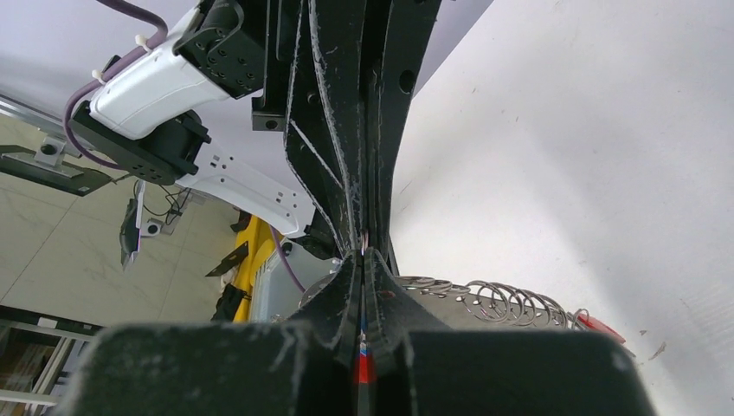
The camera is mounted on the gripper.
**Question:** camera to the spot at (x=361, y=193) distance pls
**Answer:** around 153 mm

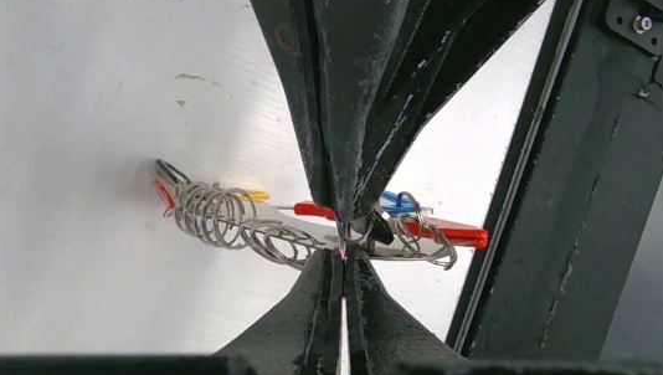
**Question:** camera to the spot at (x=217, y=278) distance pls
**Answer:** around 351 mm

